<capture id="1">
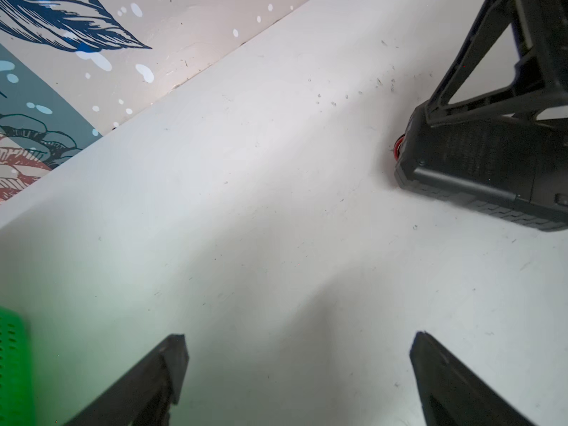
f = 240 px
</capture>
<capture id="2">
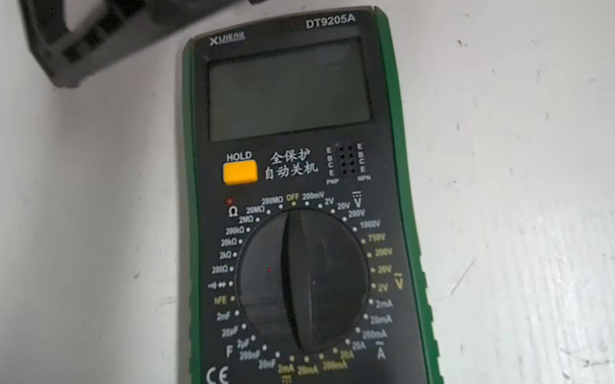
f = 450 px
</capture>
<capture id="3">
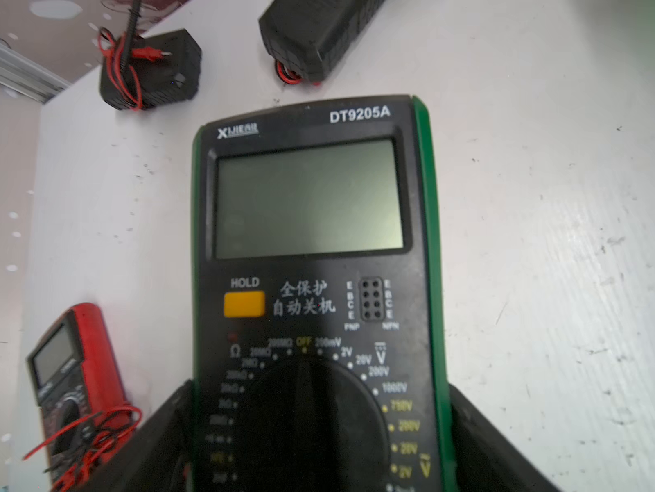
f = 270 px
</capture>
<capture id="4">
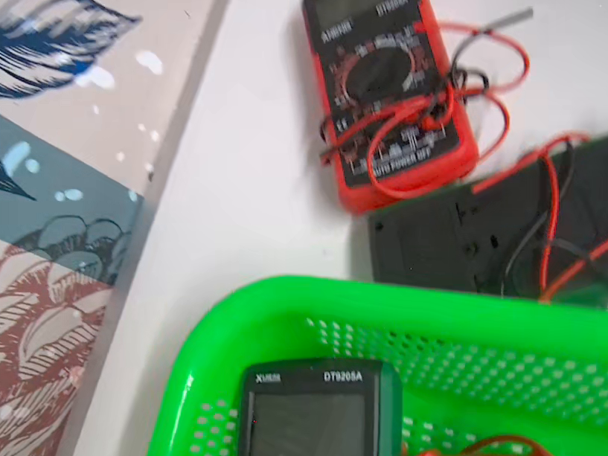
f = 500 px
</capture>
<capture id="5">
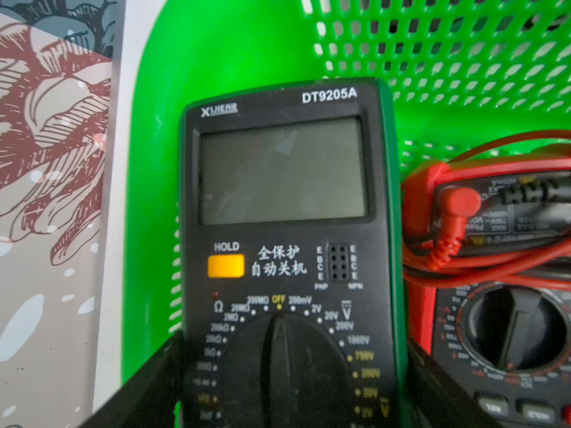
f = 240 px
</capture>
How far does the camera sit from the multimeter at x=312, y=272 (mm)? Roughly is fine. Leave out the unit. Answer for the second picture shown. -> 152
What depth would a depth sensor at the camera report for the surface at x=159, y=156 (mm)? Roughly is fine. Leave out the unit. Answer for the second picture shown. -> 201
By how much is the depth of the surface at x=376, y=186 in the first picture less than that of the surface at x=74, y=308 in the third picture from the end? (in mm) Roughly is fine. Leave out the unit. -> 75
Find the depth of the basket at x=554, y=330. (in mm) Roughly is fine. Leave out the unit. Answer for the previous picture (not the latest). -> 203
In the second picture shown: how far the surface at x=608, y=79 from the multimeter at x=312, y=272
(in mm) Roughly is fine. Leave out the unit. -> 143
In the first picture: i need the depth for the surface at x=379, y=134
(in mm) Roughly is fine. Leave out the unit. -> 238
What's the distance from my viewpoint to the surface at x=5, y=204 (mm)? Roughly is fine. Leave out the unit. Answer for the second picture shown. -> 201
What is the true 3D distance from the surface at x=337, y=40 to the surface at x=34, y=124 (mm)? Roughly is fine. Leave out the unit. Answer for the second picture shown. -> 153
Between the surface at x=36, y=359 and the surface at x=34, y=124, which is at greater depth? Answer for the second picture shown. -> surface at x=34, y=124
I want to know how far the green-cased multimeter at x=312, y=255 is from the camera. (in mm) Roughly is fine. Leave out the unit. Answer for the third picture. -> 85
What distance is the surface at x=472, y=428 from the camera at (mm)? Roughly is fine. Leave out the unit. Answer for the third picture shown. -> 78
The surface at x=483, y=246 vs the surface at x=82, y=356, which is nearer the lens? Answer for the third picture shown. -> surface at x=483, y=246
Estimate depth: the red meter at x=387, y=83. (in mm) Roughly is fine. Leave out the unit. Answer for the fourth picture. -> 354
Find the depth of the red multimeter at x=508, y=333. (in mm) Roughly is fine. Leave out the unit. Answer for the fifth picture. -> 101
